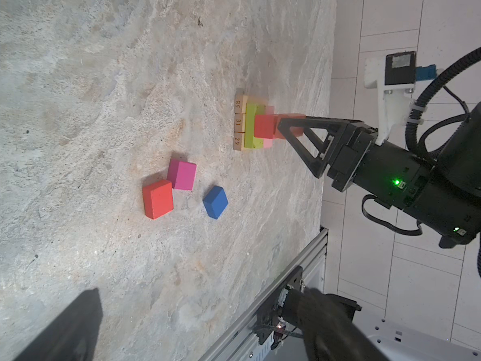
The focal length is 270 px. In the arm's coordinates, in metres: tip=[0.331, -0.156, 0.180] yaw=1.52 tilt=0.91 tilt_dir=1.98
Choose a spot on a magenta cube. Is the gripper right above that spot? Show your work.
Magenta cube: at (180, 176)
Going straight down, the gripper lands at: (26, 203)
Offset right in the picture ≈ 0.146 m
Offset up in the picture ≈ -0.003 m
Picture right, in the arm's axes = (cos(yaw), sin(yaw)) = (cos(1.52), sin(1.52)) = (0.051, 0.999)
Picture up, in the arm's axes = (-sin(yaw), cos(yaw)) = (-0.999, 0.051)
Move = offset right × picture right + offset up × picture up = 0.146 × (0.051, 0.999) + (-0.003) × (-0.999, 0.051) = (0.010, 0.146) m
Goal = tip + move = (0.331, -0.156) + (0.010, 0.146) = (0.341, -0.010) m
Distance to move = √(0.010² + 0.146²) = 0.146 m
Lined up (within 0.02 m)? 0.146 ≥ 0.02, so no
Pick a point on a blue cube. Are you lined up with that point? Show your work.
Blue cube: at (215, 201)
Going straight down, the gripper lands at: (26, 203)
Offset right in the picture ≈ 0.214 m
Offset up in the picture ≈ -0.045 m
Picture right, in the arm's axes = (cos(yaw), sin(yaw)) = (cos(1.52), sin(1.52)) = (0.051, 0.999)
Picture up, in the arm's axes = (-sin(yaw), cos(yaw)) = (-0.999, 0.051)
Move = offset right × picture right + offset up × picture up = 0.214 × (0.051, 0.999) + (-0.045) × (-0.999, 0.051) = (0.056, 0.211) m
Goal = tip + move = (0.331, -0.156) + (0.056, 0.211) = (0.387, 0.055) m
Distance to move = √(0.056² + 0.211²) = 0.218 m
Lined up (within 0.02 m)? 0.218 ≥ 0.02, so no
